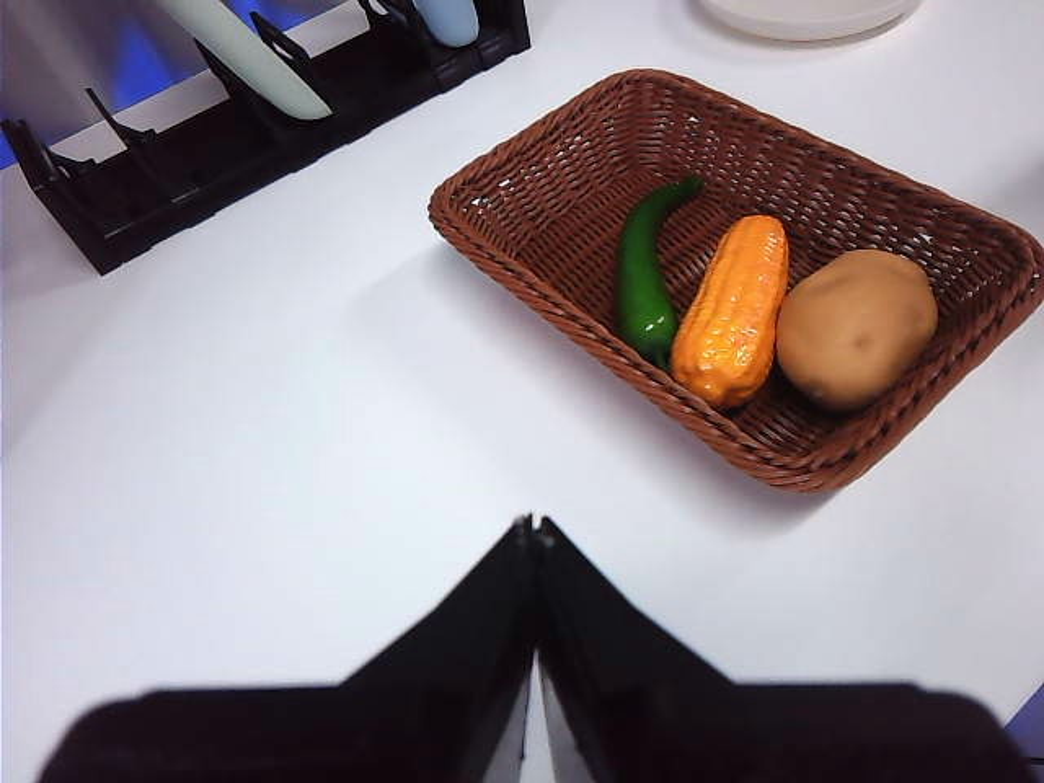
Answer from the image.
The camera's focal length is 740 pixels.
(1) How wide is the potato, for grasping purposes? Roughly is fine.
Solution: Around 8 centimetres
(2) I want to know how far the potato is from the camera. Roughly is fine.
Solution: Around 34 centimetres
